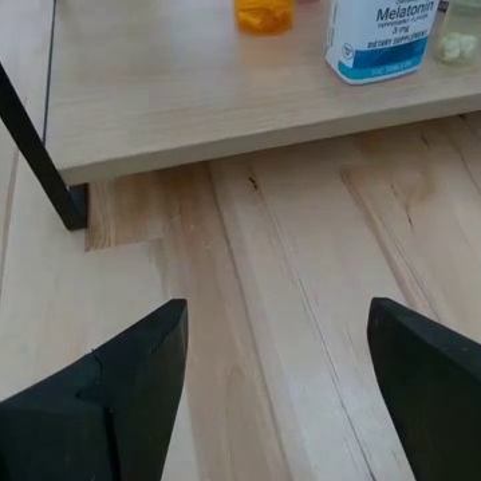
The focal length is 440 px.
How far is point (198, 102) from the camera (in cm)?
24.4
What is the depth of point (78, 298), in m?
0.22
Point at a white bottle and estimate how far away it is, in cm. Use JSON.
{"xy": [378, 32], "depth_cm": 21.8}
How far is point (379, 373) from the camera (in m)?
0.10
